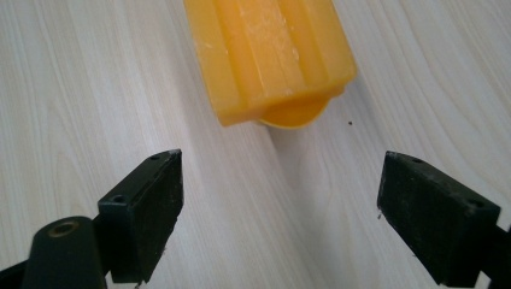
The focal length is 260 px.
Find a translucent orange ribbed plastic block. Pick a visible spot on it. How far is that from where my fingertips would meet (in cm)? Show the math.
Where the fingertips would meet: at (275, 159), depth: about 11.2 cm
Translucent orange ribbed plastic block: at (277, 63), depth: about 12.0 cm
Forward = object depth - fingertip depth = 12.0 - 11.2 = 0.8 cm
Right of the fingertips: about 0.2 cm
Down from the fingertips: about -4.4 cm
Straight-line distance = sqrt(forward^2 + right^2 + down^2) = sqrt(0.8^2 + 0.2^2 + (-4.4)^2) = 4.5 cm
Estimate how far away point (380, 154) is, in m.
0.197
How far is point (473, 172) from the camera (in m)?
0.193
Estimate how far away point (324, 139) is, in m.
0.201
